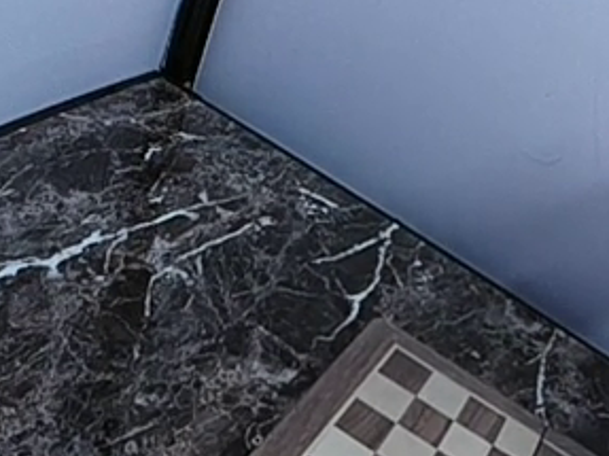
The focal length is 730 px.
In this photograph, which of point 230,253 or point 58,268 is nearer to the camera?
point 58,268

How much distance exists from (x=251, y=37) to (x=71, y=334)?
429mm

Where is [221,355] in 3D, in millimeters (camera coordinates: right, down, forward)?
(-55, 82, 474)

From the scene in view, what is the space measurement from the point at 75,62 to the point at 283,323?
0.346m

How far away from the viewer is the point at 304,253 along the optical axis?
0.587 metres

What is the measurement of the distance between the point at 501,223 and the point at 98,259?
385 mm

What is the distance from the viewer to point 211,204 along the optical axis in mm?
601

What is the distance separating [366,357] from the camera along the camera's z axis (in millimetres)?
477

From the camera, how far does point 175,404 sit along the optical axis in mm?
430

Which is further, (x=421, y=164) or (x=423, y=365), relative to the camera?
(x=421, y=164)

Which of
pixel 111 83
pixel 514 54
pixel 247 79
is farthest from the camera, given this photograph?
pixel 247 79

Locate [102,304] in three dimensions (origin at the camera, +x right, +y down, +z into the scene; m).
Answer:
(-0.136, 0.049, 0.477)

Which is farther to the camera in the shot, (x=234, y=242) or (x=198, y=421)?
(x=234, y=242)

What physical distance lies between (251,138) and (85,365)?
1.085ft

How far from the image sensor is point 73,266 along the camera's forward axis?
0.495m

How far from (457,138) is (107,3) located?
362mm

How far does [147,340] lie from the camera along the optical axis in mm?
465

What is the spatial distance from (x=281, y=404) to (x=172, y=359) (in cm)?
7.5

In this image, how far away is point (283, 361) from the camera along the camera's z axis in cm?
48.6

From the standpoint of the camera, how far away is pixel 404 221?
74.6 cm

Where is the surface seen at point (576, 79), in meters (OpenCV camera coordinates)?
(0.235, -0.136, 0.605)

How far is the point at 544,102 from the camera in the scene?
0.628 metres

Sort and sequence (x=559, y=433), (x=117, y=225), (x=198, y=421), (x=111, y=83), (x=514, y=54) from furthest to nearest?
(x=111, y=83)
(x=514, y=54)
(x=117, y=225)
(x=559, y=433)
(x=198, y=421)
